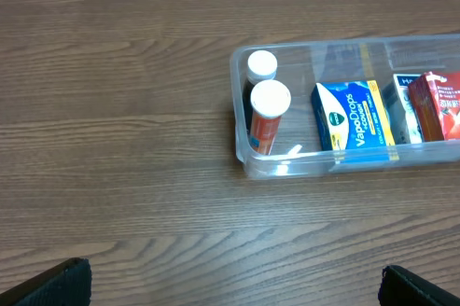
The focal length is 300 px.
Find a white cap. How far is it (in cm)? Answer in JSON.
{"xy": [271, 96], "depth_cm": 25.8}
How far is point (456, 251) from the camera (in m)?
0.362
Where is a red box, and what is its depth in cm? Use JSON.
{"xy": [445, 93], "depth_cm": 34.1}
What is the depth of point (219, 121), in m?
0.402
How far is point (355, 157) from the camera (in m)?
0.305
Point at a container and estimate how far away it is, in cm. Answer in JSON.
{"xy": [362, 59], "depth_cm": 35.8}
